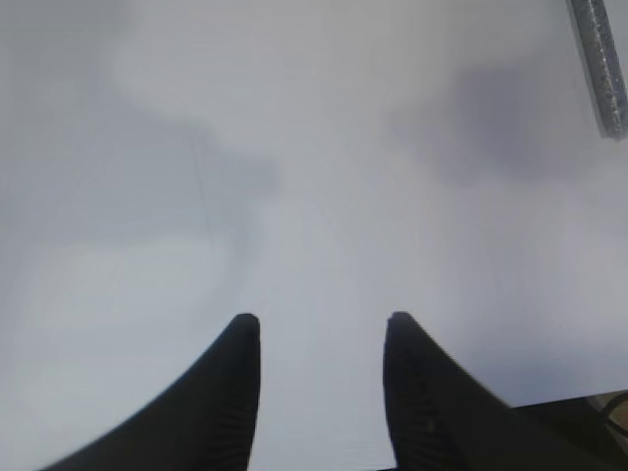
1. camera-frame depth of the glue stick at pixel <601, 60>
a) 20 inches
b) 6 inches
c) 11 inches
c)
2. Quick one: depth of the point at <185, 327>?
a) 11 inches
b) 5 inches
a)
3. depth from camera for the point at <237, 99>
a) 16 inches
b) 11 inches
b)
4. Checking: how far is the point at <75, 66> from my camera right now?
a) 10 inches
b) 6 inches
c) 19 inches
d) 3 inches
a)
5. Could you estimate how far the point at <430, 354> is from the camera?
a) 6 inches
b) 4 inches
b)
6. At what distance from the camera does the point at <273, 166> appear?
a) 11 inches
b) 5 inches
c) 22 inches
a)
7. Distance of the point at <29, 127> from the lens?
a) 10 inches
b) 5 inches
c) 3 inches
a)
